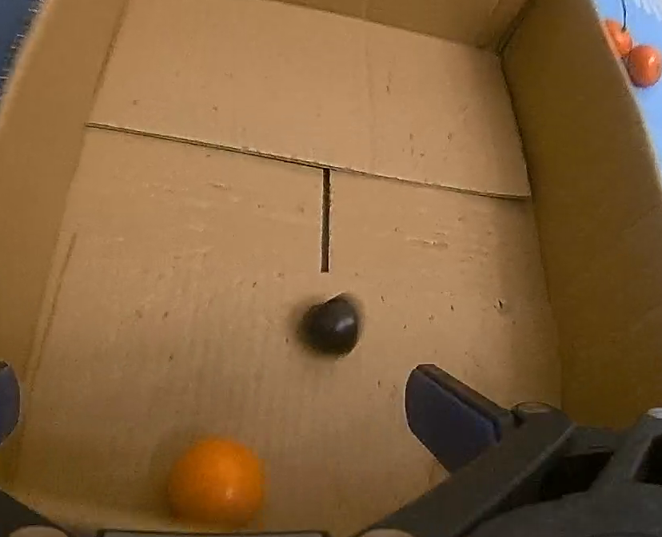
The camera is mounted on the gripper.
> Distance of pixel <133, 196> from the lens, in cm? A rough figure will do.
Approximately 29 cm.
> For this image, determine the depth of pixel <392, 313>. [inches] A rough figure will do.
It's about 12 in away.
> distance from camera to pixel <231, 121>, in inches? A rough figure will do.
It's about 13 in away.
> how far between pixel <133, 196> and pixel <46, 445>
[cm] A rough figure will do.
About 13 cm apart.
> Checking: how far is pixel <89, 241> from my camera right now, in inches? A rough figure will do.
The camera is 11 in from pixel <89, 241>.
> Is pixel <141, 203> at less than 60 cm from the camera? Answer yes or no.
yes
